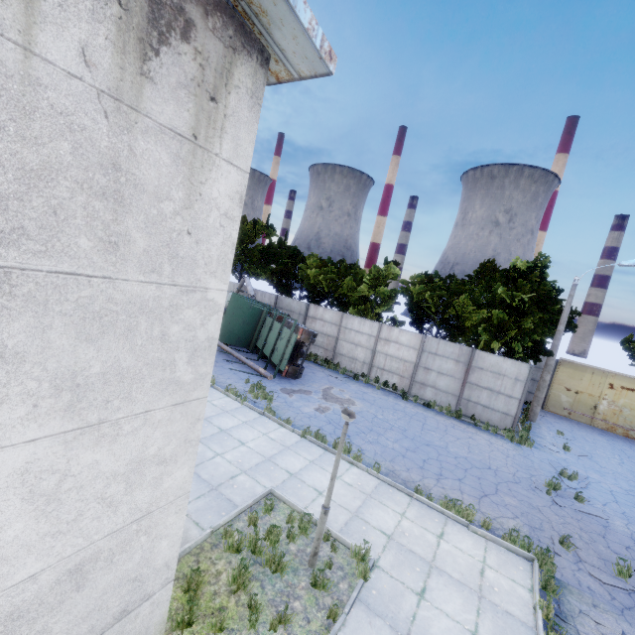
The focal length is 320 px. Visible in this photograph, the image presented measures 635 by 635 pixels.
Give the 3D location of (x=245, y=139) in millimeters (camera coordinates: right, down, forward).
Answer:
(-797, -1972, 3516)

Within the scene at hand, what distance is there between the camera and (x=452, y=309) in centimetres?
2116

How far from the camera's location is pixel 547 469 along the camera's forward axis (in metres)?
13.2

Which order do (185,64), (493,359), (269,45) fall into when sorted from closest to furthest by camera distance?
(185,64) → (269,45) → (493,359)

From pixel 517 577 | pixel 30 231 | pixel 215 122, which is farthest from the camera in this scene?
pixel 517 577

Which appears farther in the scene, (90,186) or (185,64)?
(185,64)

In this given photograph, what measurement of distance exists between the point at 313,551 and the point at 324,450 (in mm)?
4519

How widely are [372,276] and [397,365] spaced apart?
21.0 ft

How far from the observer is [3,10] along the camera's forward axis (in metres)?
1.88

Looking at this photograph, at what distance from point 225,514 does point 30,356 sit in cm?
644

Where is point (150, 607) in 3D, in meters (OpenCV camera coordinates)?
(-2.16, 3.75, 4.10)

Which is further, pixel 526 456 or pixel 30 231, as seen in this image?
pixel 526 456

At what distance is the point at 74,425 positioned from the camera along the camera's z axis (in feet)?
9.14

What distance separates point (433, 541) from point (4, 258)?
379 inches

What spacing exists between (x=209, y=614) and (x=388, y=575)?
3.58 meters

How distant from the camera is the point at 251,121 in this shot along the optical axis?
3523mm

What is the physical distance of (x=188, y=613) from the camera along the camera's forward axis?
489cm

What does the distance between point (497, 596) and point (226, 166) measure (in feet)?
31.2

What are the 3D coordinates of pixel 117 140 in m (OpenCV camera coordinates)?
(-1.59, -1.40, 2.52)

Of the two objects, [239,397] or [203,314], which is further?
[239,397]

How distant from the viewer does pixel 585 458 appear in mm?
15375

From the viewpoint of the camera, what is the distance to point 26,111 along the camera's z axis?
6.75ft

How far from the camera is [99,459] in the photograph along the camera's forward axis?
3.05 m
